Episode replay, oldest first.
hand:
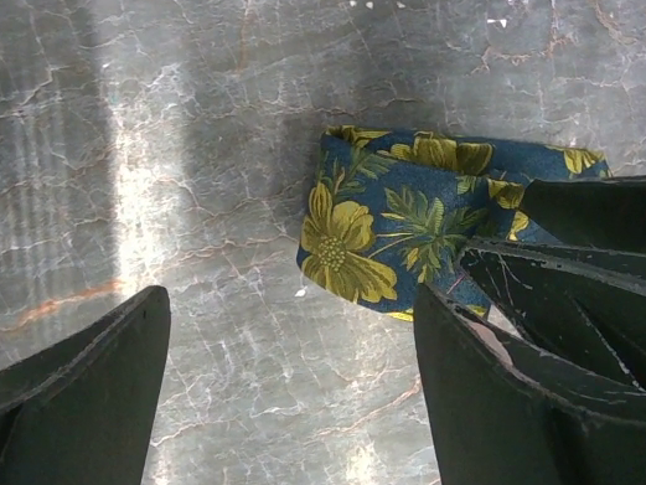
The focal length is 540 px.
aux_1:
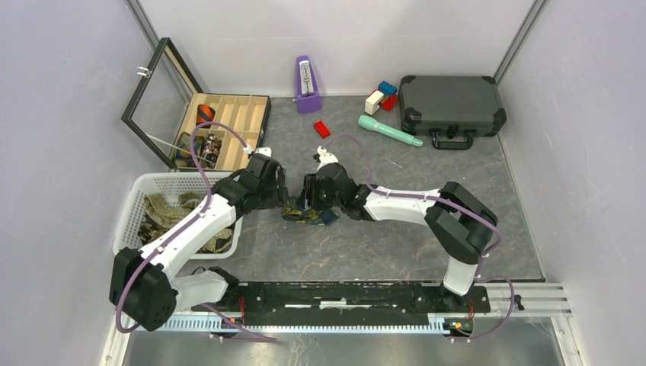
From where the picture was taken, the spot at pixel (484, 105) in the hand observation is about 0.246 m away.
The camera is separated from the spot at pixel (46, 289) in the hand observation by 0.236 m.
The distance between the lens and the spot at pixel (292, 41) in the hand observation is 0.224 m.
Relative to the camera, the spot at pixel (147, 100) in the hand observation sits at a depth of 0.221 m.
